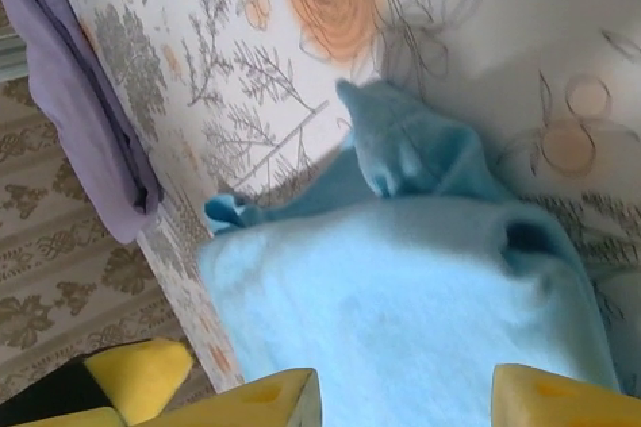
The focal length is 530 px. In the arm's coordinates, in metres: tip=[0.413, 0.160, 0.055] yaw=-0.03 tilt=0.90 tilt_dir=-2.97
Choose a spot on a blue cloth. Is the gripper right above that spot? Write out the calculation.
Blue cloth: pixel (406, 277)
Spot straight below the gripper: (505, 317)
Offset right in the image ≈ -0.028 m
Offset up in the image ≈ -0.008 m (measured in the arm's xy plane; from this camera angle, the point appears above the landing spot)
Image right, in the arm's axes = (cos(yaw), sin(yaw)) = (cos(-0.03), sin(-0.03)) = (1.000, -0.030)
Image up, in the arm's axes = (-sin(yaw), cos(yaw)) = (0.030, 1.000)
Move = offset right × image right + offset up × image up = -0.028 × (1.000, -0.030) + (-0.008) × (0.030, 1.000) = (-0.028, -0.007) m
Target = tip + move = (0.413, 0.160) + (-0.028, -0.007) = (0.385, 0.153) m
Length of the move = √((-0.028)² + (-0.007)²) = 0.029 m
Lined up (within 0.02 m)? 0.029 ≥ 0.02, so no
